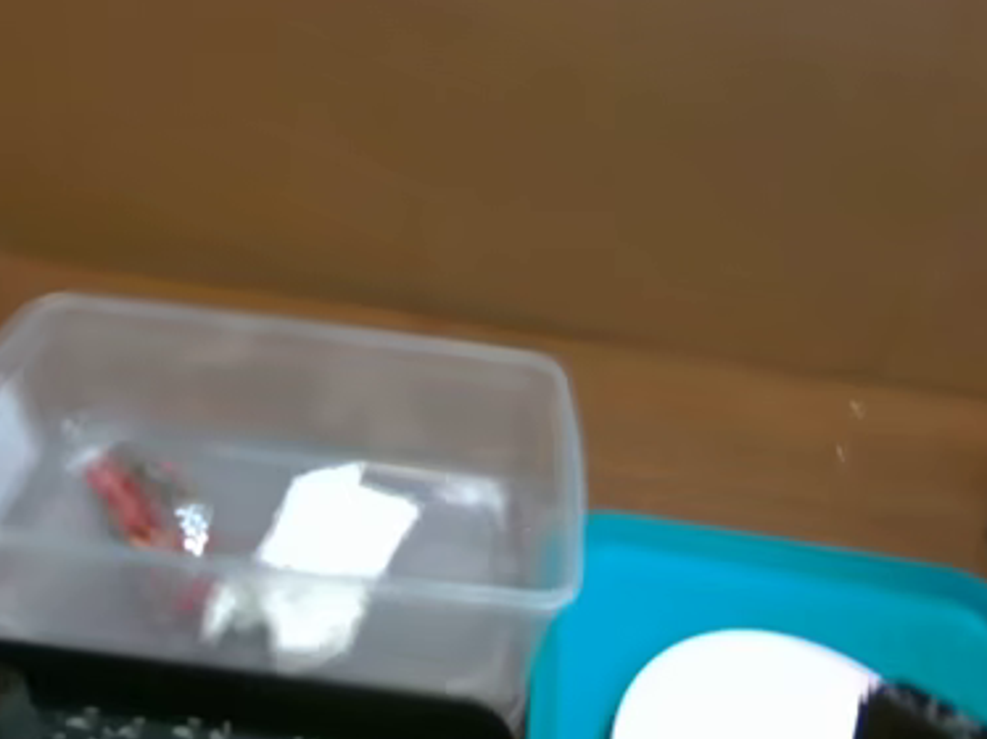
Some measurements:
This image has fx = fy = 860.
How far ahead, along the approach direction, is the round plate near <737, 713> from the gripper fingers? About 26.5 cm.
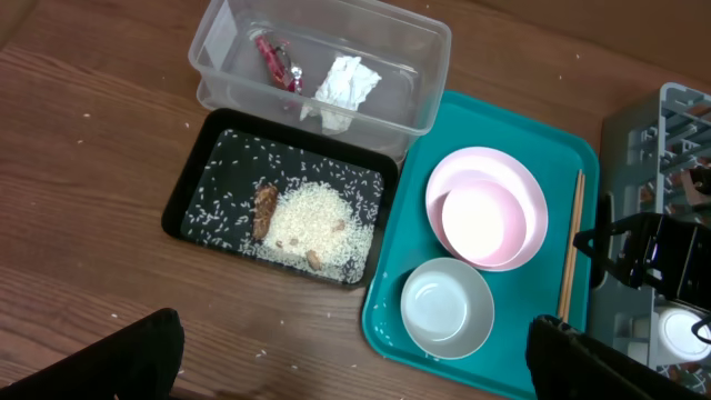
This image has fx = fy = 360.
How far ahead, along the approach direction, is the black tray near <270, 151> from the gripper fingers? About 42.3 cm.
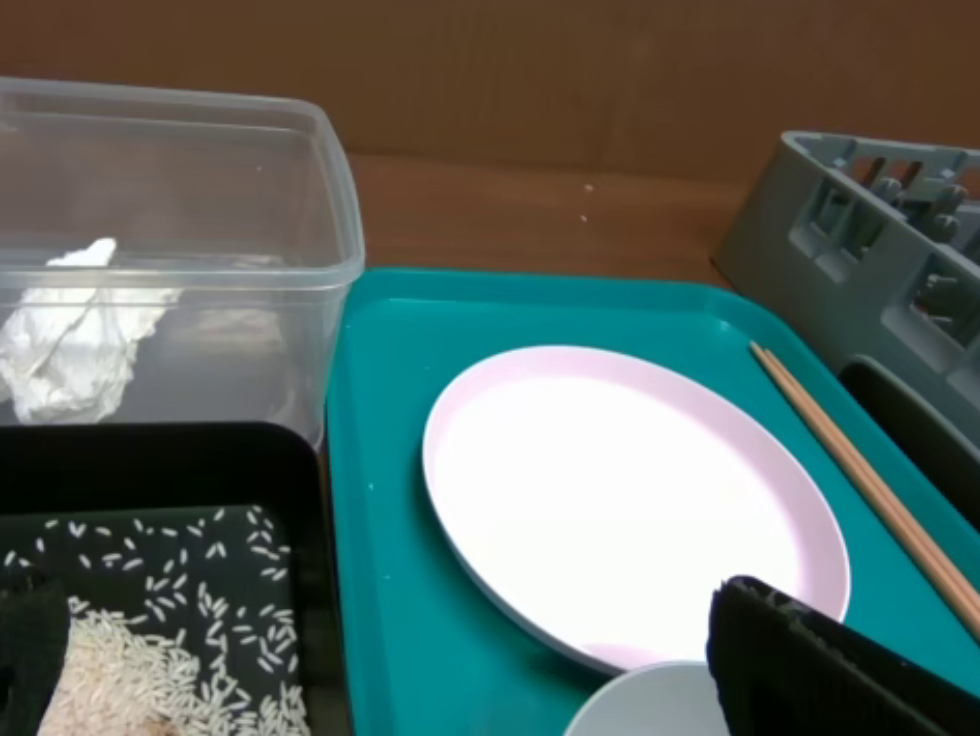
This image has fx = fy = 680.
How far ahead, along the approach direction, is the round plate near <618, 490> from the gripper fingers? About 19.2 cm.
